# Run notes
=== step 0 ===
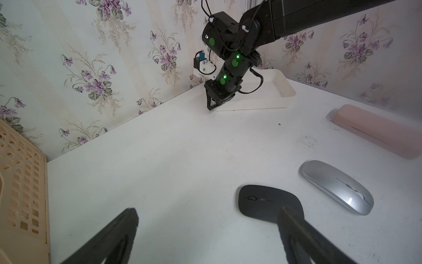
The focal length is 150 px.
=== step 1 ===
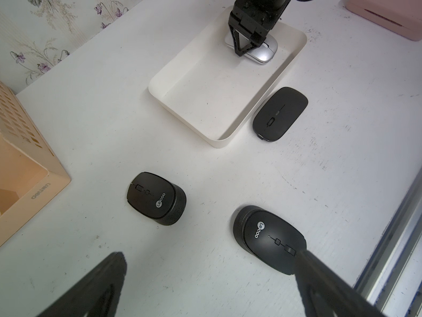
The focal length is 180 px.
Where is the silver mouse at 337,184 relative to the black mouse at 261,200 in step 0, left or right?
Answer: right
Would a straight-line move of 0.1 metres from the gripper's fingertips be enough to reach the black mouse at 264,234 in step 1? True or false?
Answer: false
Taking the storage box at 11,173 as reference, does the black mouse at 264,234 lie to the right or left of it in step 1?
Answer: right
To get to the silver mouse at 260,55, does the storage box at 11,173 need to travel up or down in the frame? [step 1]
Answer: up
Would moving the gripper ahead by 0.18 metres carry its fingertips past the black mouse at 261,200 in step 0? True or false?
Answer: true
